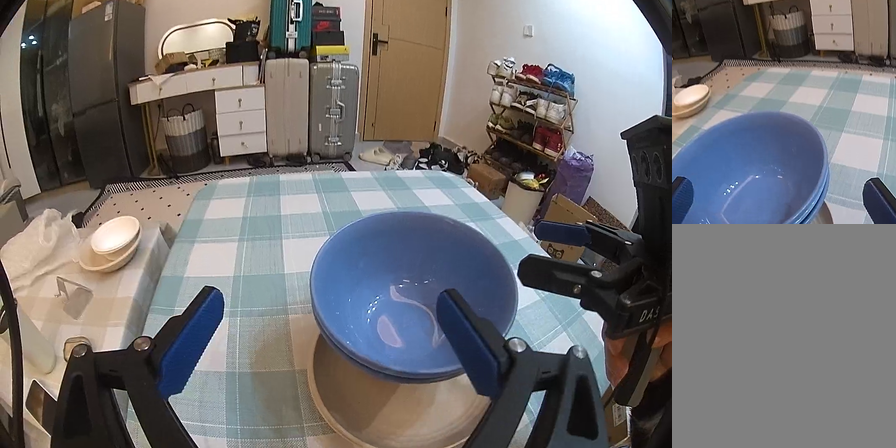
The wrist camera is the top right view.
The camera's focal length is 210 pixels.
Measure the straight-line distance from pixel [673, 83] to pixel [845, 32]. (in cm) My estimate is 159.0 cm.
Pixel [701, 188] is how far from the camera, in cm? The depth is 23.9 cm.
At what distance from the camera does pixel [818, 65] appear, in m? Maybe 2.056 m.
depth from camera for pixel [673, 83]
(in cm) Close to 107.9 cm.
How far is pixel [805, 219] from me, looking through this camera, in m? Pixel [805, 219] sits about 0.156 m away.
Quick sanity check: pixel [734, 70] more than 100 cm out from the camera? Yes.
